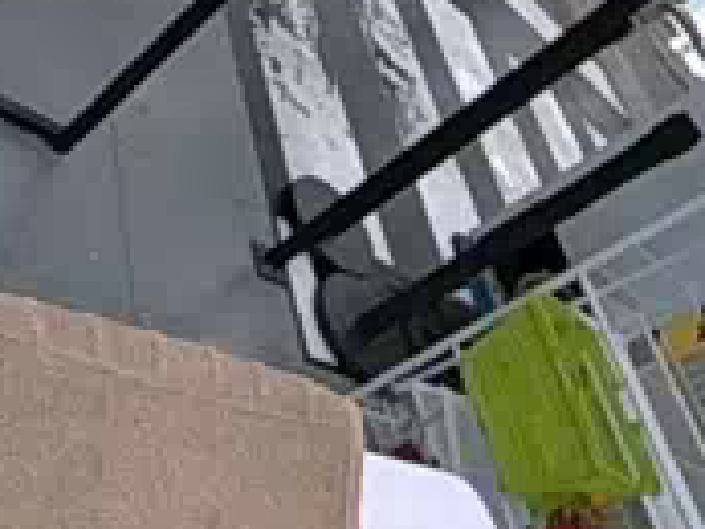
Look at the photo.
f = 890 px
Work out how far the point at (112,351) is from the camera's viewpoint. Give it in cm. Leave out the unit. Answer: 35.3
Which has more distance from the camera: the point at (238,413) or the point at (26,331)? Answer: point at (238,413)
Which is the closer of the two, the point at (152,22) or the point at (511,425)? Answer: point at (511,425)
How far is the point at (629,229) from me, looking through this camera in cm? Leave out the unit. Answer: 239.8
Now find how far the point at (250,518) is from the point at (238,413). Give it in cm. Leave out the unit. Answer: 4.7
Tell me the distance from the viewpoint to the point at (250,518). Give it in cm. Leave out the unit. Answer: 38.2
